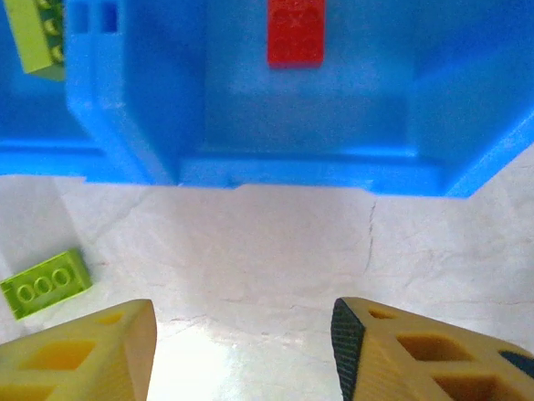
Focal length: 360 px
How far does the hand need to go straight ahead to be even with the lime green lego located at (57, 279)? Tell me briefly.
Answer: Close to 12.9 cm.
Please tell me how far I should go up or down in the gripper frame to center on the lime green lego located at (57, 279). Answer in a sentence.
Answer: It's 10.2 cm down.
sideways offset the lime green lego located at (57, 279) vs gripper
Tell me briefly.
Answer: 13.2 cm left, approximately.
